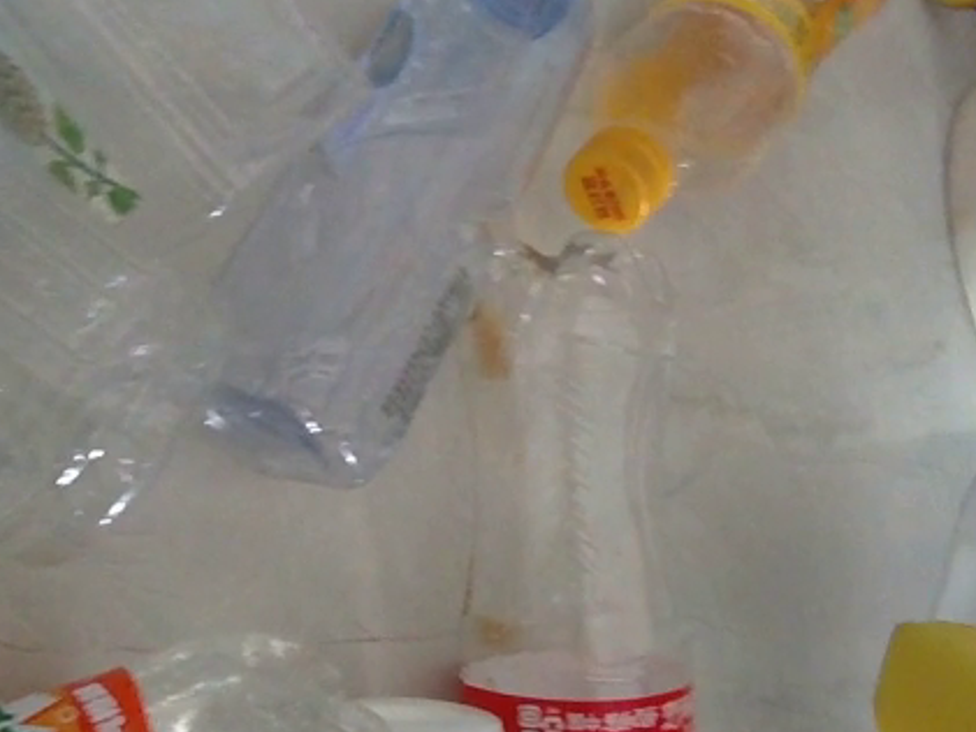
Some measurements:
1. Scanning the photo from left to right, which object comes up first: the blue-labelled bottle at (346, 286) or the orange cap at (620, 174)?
the blue-labelled bottle
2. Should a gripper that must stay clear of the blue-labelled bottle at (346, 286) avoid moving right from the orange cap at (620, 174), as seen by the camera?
no
